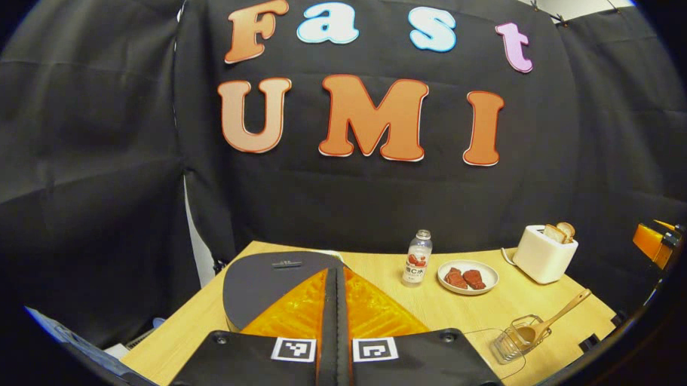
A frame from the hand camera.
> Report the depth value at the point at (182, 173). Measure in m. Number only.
0.917
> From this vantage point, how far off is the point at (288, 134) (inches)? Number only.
32.4
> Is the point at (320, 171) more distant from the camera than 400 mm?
yes
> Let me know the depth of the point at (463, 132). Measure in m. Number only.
0.758
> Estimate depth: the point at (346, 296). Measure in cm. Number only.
12.1
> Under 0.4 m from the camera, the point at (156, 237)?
no
